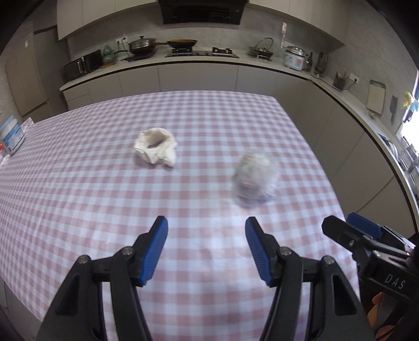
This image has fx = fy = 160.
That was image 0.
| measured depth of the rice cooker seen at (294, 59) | 1154 mm |
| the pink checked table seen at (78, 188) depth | 232 mm |
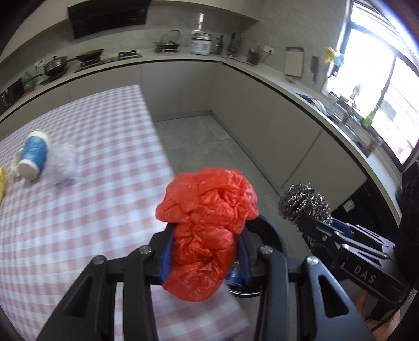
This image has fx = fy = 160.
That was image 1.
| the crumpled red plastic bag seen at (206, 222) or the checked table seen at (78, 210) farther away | the checked table |
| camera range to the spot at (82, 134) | 270 mm |
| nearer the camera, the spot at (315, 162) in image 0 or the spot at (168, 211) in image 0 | the spot at (168, 211) in image 0 |
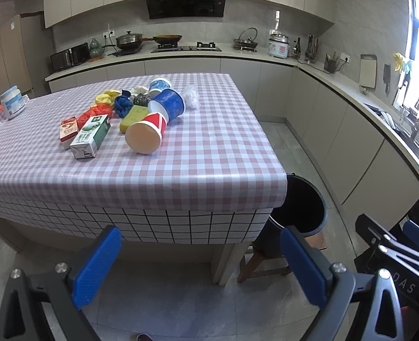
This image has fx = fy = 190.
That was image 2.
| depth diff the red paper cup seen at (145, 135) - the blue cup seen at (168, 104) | -68 mm |
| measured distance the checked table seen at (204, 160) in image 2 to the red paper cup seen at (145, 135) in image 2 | 120 mm |
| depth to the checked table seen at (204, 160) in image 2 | 355 mm |
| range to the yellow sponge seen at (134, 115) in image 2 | 430 mm |
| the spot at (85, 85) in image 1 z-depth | 1016 mm |
